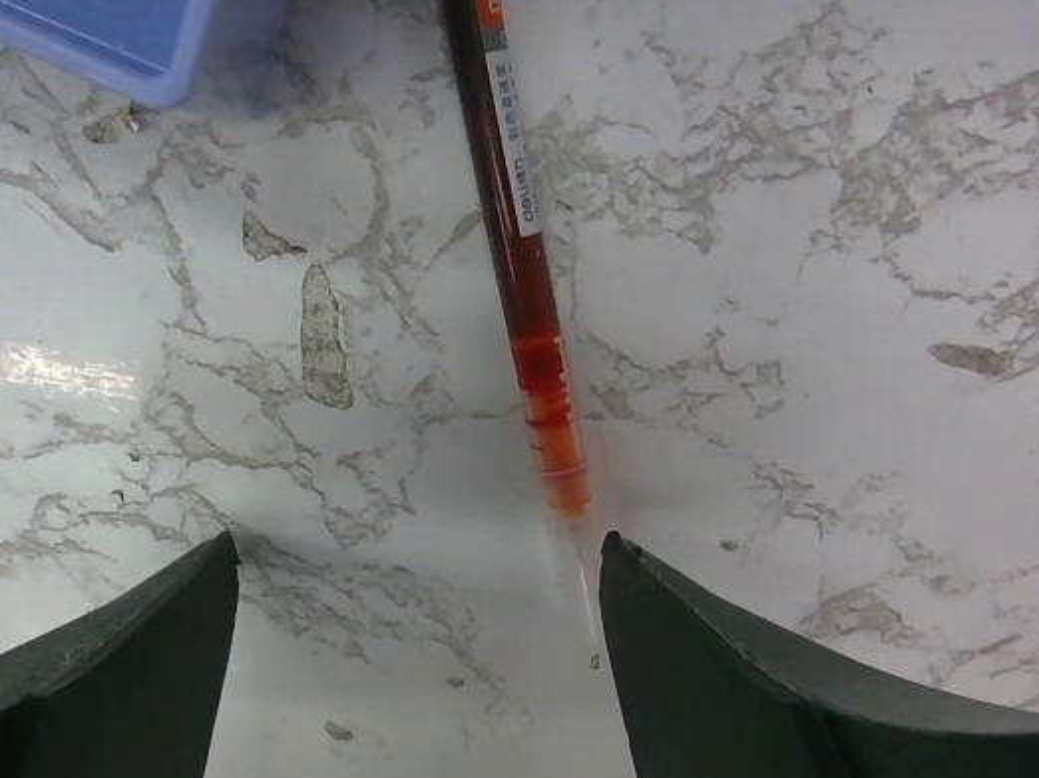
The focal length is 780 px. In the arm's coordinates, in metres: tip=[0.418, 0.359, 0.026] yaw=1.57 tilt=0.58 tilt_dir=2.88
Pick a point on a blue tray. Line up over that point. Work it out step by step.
Blue tray: pixel (136, 38)
Spot straight below the gripper: (407, 544)
Offset right in the picture ~ -0.033 m
Offset up in the picture ~ 0.079 m
Picture right, in the arm's axes = (cos(yaw), sin(yaw)) = (cos(1.57), sin(1.57)) = (0.001, 1.000)
Picture up, in the arm's axes = (-sin(yaw), cos(yaw)) = (-1.000, 0.001)
Move = offset right * picture right + offset up * picture up = -0.033 * (0.001, 1.000) + 0.079 * (-1.000, 0.001) = (-0.079, -0.033) m
New position = tip + move = (0.418, 0.359) + (-0.079, -0.033) = (0.339, 0.326) m
Length of the move = sqrt((-0.079)**2 + (-0.033)**2) = 0.086 m
Lined up before moving (within 0.02 m)? 0.086 >= 0.02, so no
